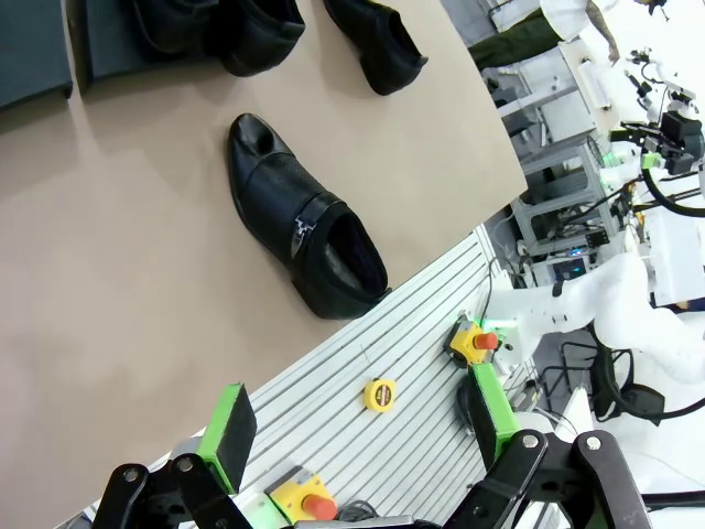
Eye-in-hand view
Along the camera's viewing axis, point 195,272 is 40.6 cm out.
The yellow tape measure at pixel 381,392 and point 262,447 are 24.0 cm apart.
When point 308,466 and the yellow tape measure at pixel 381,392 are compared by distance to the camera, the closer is point 308,466.
